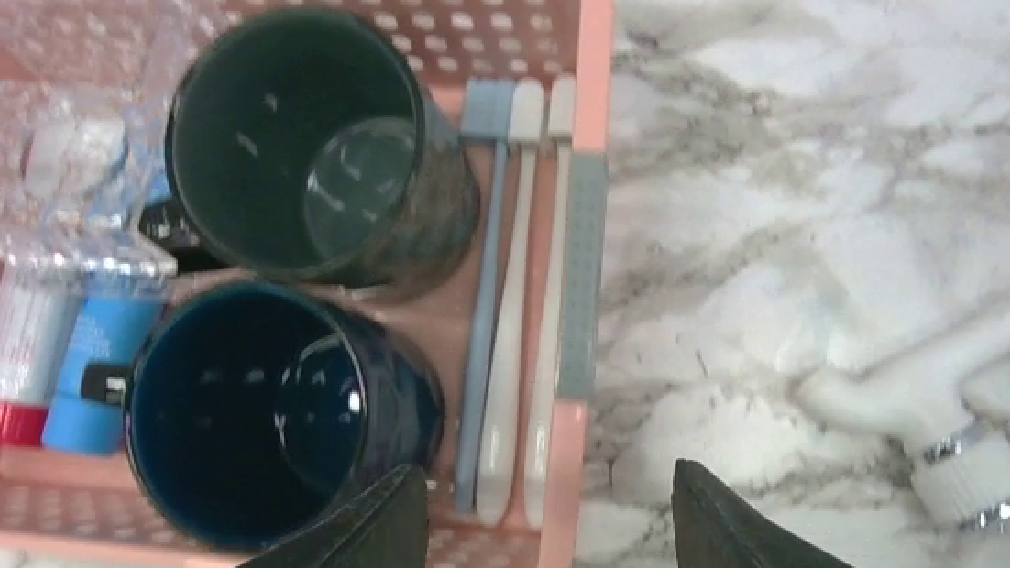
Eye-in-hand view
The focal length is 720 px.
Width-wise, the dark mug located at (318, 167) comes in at 10.2cm.
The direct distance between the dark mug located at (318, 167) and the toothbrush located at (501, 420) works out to 13.5cm.
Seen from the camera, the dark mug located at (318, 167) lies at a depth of 30.8cm.
